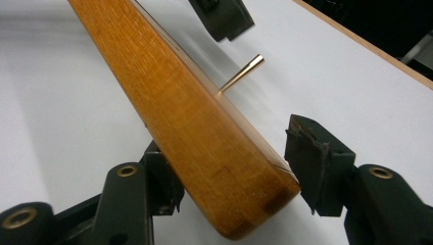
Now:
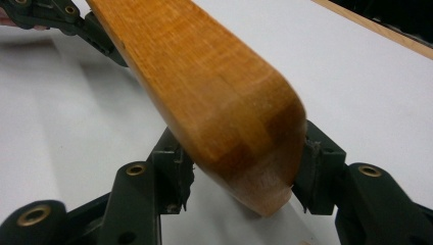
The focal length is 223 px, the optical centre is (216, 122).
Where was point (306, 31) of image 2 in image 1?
[303, 36]
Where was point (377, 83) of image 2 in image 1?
[363, 89]
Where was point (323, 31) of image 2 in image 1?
[316, 38]
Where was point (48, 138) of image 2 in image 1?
[70, 120]
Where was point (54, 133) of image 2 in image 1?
[75, 115]
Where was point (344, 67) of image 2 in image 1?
[336, 73]
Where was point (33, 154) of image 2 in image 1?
[57, 135]
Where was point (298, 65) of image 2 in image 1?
[298, 68]
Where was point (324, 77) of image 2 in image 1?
[320, 80]
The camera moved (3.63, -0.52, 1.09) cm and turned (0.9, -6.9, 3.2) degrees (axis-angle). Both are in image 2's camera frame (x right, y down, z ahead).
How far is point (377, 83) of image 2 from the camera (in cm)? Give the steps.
Match in image 1: (363, 89)
Lens distortion: small
Corrected for the turn = (363, 89) rotated by (-0.9, 6.9, -3.2) degrees = (402, 80)
Shift in x = 402 - 377 = 25 px
Pixels from centre = 402 - 216 = 186 px
Depth = (focal length · move right - pixels from centre · move ahead) / shift = (223 · 3.63 - 186 · 1.09) / 25 = (809.49 - 202.74) / 25 = 606.75 / 25 = 24.3 cm
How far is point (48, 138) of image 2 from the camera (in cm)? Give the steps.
Match in image 1: (70, 120)
Lens distortion: small
Corrected for the turn = (70, 120) rotated by (-0.9, 6.9, -3.2) degrees = (106, 130)
Shift in x = 106 - 48 = 58 px
Pixels from centre = 106 - 216 = -110 px
Depth = (focal length · move right - pixels from centre · move ahead) / shift = (223 · 3.63 - (-110) · 1.09) / 58 = (809.49 - (-119.9)) / 58 = 929.39 / 58 = 16.0 cm
